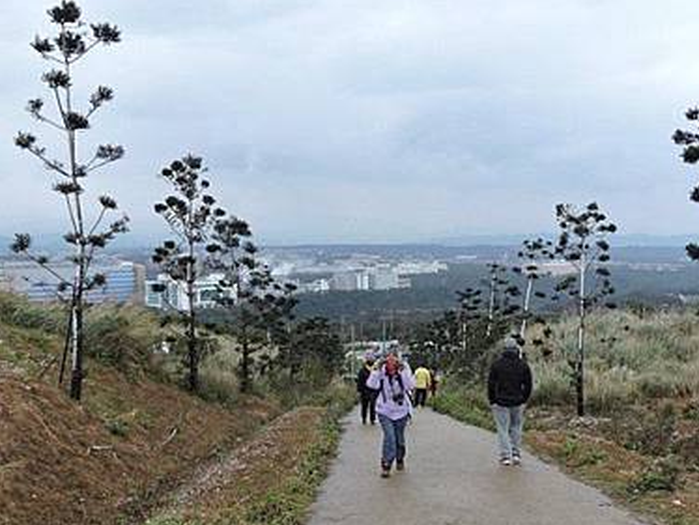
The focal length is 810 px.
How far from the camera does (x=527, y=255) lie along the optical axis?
78.2 ft

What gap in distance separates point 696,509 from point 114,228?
397 inches

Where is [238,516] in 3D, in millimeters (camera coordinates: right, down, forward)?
(-1045, 2388, 7506)

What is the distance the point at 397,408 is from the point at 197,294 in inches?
701

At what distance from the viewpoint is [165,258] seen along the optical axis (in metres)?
24.5

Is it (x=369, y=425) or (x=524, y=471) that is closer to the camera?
(x=524, y=471)

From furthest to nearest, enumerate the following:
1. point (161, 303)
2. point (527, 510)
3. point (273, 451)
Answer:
1. point (161, 303)
2. point (273, 451)
3. point (527, 510)

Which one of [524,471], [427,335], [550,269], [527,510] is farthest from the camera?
[427,335]

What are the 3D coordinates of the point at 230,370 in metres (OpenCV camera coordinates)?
(-4.28, 3.93, 29.29)

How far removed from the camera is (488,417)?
741 inches

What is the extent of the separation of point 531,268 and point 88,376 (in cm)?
1379

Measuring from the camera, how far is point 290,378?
36016mm

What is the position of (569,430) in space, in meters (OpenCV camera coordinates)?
(4.46, 3.41, 16.13)

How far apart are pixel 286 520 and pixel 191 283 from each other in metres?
16.8

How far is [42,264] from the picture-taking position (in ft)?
44.8

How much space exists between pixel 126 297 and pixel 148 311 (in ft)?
3.26

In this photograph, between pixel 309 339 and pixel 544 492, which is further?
pixel 309 339

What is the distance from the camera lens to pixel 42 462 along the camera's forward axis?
959cm

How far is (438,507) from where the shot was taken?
8.14 meters

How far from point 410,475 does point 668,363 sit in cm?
1621

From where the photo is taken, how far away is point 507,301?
3270cm

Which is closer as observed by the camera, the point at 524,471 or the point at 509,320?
the point at 524,471

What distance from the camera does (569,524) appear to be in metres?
7.32
